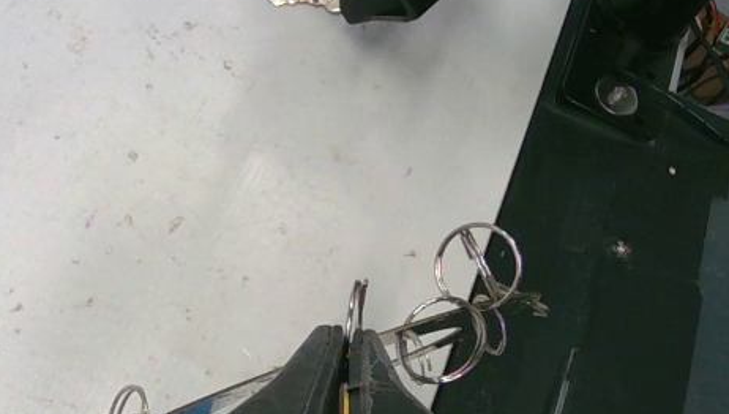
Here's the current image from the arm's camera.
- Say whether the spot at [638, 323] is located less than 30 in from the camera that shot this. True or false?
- true
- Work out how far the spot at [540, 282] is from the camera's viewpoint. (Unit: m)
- around 0.381 m
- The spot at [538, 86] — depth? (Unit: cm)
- around 44.4 cm
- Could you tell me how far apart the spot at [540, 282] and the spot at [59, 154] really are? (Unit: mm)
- around 266 mm
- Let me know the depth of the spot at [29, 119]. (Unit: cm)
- around 36.0 cm
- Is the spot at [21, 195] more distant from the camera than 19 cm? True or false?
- true
